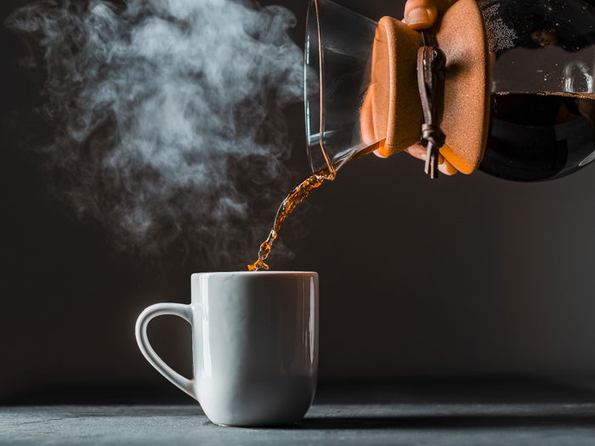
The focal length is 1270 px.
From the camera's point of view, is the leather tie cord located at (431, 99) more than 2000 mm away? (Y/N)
N
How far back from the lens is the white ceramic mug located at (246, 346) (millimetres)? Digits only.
809
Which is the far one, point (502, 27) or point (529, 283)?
point (529, 283)
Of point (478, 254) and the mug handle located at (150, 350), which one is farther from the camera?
point (478, 254)
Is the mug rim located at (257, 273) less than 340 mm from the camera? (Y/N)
N
